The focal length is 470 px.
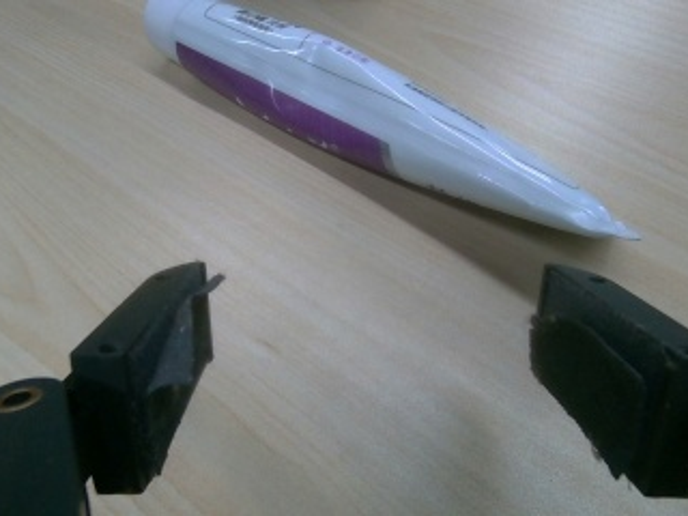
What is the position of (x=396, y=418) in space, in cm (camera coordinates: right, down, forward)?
(1.4, 4.4, 13.0)

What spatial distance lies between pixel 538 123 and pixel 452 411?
12.2 centimetres

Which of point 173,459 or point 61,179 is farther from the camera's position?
point 61,179

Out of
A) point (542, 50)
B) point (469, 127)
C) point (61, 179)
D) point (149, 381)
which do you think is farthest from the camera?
point (542, 50)

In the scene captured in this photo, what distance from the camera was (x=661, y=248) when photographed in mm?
159

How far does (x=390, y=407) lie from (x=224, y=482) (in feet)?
0.159

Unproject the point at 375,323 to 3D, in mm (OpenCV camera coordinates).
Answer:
(9, 20, 145)

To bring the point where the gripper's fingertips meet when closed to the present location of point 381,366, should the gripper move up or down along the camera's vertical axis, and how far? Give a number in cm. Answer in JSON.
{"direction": "down", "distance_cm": 2.5}

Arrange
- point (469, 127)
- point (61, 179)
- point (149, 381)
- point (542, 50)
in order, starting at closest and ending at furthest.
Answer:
point (149, 381), point (469, 127), point (61, 179), point (542, 50)

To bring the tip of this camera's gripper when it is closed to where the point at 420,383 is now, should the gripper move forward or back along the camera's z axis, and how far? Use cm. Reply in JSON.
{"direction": "forward", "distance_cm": 2.2}

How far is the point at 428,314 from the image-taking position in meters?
0.146

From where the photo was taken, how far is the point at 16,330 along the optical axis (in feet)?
0.469

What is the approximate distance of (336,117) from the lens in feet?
0.532

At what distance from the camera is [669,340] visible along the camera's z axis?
6.8 centimetres

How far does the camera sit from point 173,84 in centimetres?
20.2

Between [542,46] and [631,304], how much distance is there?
0.581 feet

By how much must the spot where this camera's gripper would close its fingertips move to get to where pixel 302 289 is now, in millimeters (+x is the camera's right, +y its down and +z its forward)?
(-19, 4, 38)

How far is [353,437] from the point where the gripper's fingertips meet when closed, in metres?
0.045

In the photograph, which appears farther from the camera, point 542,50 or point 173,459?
point 542,50

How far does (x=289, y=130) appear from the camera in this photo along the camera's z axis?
18.0cm

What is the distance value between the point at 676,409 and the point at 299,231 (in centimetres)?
11.8

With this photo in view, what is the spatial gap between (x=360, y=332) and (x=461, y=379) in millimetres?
32

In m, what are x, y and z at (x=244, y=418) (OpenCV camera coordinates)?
(-0.028, 0.045, 0.130)

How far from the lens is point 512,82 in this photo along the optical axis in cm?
20.2

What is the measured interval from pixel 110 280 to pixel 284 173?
0.072 metres

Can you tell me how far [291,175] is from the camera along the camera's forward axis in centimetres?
17.5

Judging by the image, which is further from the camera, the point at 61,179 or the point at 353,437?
the point at 61,179
